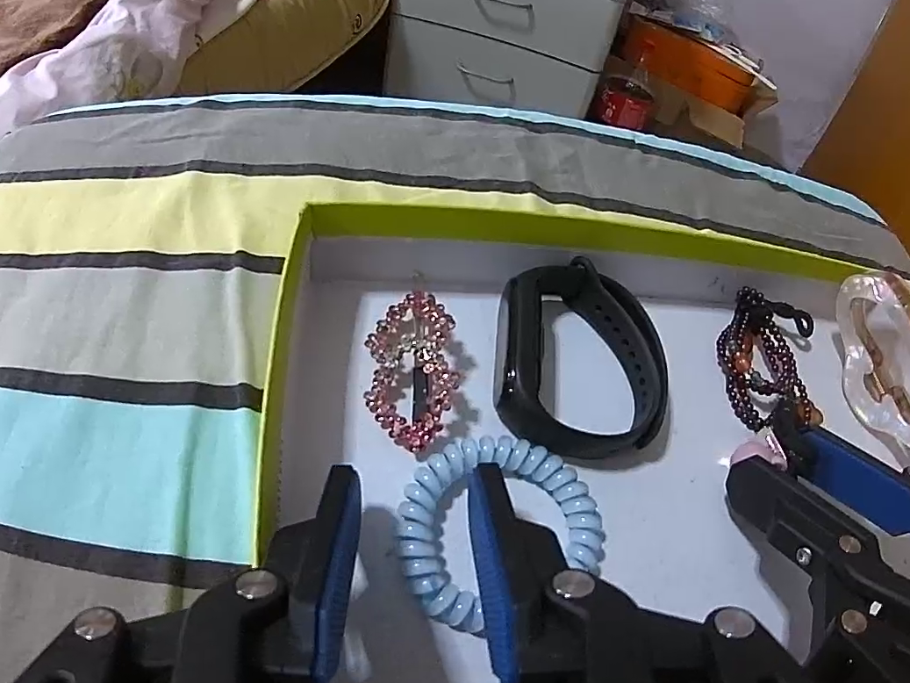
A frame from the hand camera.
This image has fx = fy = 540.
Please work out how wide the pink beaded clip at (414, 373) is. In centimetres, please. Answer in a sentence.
From the image, the width of the pink beaded clip at (414, 373) is estimated at 2.6 cm.
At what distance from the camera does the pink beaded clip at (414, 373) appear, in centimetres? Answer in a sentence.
From the viewpoint of this photo, the pink beaded clip at (414, 373) is 15.7 cm away.
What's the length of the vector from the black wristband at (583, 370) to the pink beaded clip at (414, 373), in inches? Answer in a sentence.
The straight-line distance between the black wristband at (583, 370) and the pink beaded clip at (414, 373) is 2.2 in.
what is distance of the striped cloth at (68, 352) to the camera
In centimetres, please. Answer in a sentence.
The striped cloth at (68, 352) has a depth from the camera of 14.9 cm.
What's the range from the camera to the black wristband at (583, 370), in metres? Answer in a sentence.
Along the camera's viewing axis, the black wristband at (583, 370) is 0.167 m out.
